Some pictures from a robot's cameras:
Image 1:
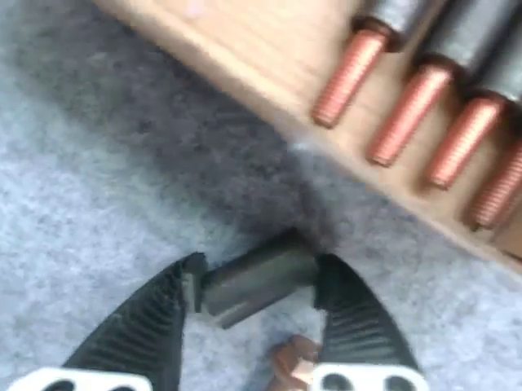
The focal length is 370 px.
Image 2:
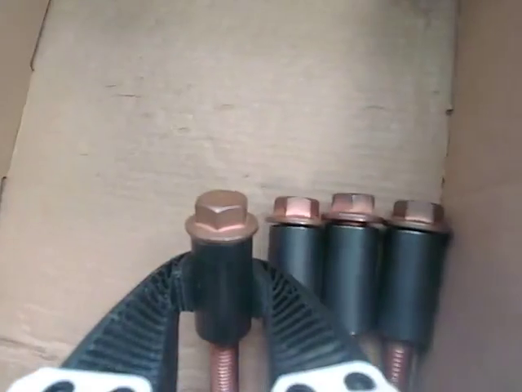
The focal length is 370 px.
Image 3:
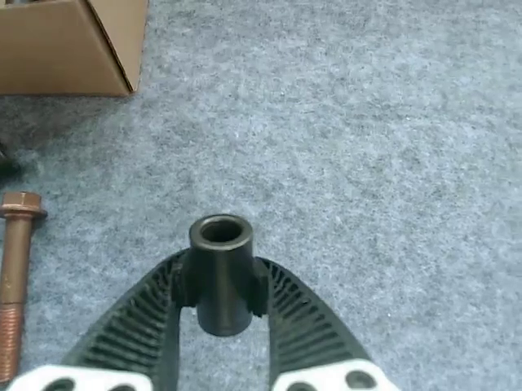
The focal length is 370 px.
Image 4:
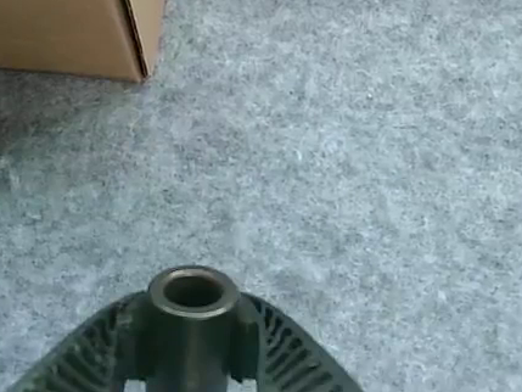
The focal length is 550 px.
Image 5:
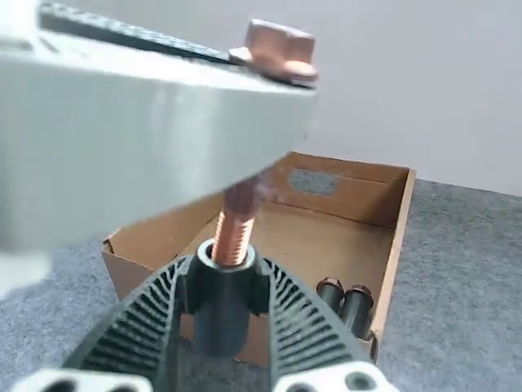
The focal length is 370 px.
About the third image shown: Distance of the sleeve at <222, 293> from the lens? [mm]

109

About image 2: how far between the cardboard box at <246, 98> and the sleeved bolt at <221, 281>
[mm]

85

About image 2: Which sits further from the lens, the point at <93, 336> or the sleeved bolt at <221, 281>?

sleeved bolt at <221, 281>

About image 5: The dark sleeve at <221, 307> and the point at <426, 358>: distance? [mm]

191

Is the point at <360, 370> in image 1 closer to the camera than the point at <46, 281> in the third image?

yep

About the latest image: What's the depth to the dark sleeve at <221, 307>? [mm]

112

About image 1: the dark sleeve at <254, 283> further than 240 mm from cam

nope

